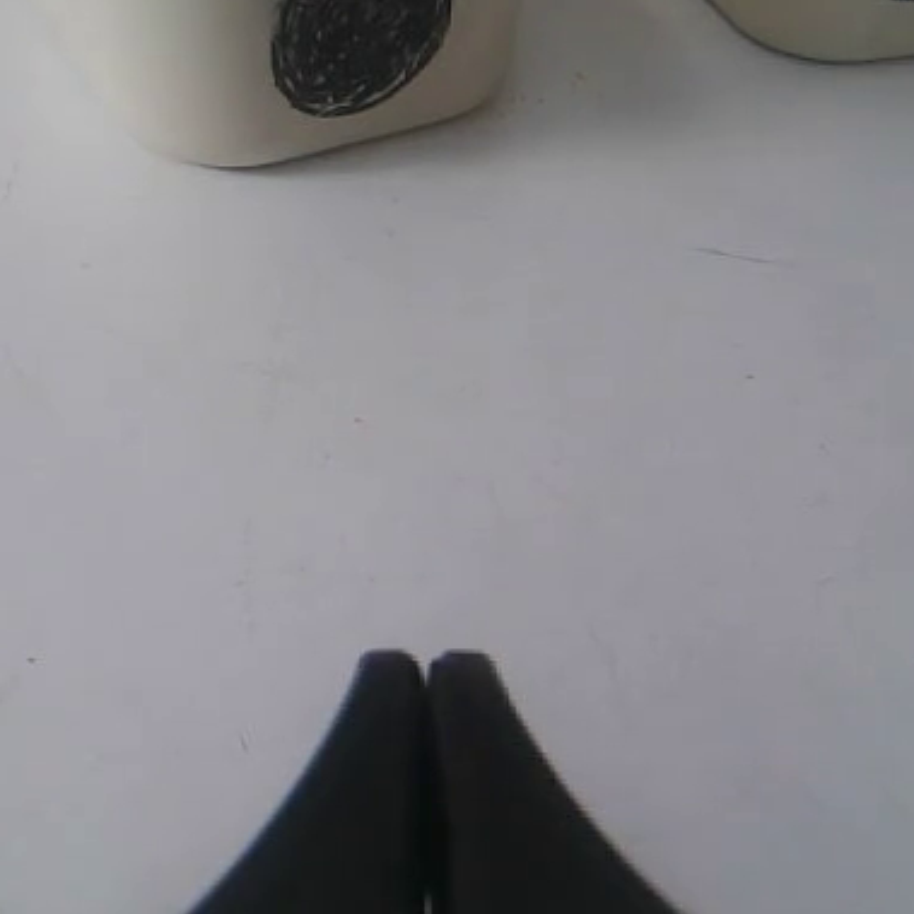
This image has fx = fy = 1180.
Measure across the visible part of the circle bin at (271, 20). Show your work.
Physical size ~ 16.0 cm
Opposite edges: (61, 32), (512, 32)
Size in the image = 512 - 61 = 451 px
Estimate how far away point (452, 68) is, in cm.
41.9
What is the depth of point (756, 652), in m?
0.280
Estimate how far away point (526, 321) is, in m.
0.366
